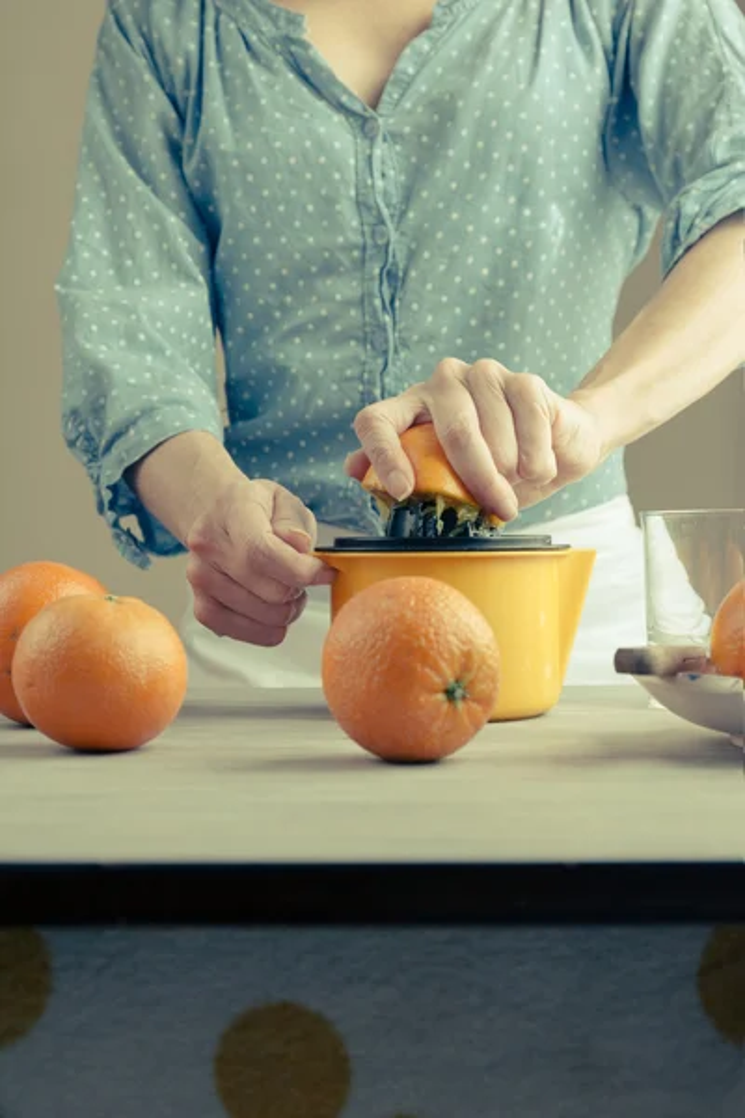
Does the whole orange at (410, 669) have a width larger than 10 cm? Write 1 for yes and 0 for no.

0

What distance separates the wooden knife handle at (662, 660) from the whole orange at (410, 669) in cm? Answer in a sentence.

The whole orange at (410, 669) lies at a distance from the wooden knife handle at (662, 660) of about 12.3 cm.

